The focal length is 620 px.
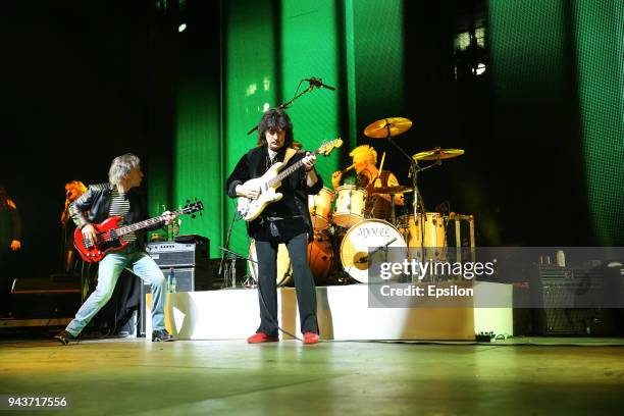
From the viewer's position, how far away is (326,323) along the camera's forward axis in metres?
4.84

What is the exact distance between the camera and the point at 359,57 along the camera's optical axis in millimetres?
7723

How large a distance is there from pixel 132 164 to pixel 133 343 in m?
1.49

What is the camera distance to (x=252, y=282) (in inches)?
253

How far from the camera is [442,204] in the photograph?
6527 mm

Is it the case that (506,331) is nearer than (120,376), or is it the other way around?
(120,376)

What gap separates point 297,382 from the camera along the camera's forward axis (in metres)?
2.15

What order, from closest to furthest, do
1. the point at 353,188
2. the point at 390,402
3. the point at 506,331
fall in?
the point at 390,402 < the point at 506,331 < the point at 353,188

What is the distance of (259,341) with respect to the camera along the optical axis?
14.5 ft

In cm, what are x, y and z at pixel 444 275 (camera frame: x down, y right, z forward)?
(61, 118, 553)

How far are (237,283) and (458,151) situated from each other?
122 inches

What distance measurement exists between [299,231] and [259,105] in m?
4.34

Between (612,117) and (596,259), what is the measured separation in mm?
1416

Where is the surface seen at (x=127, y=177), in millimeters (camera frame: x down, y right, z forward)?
(-255, -1560, 5230)

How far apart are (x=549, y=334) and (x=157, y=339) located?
11.7 feet

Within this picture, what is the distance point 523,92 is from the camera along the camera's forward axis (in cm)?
668

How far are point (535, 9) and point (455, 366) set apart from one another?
528 cm

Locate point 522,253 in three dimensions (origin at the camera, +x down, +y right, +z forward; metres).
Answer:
(0.47, 2.16, 6.33)

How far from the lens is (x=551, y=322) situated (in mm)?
5855

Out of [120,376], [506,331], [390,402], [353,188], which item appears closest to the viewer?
[390,402]

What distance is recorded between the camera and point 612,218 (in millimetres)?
6020

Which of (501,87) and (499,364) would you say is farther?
(501,87)

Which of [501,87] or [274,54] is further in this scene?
[274,54]
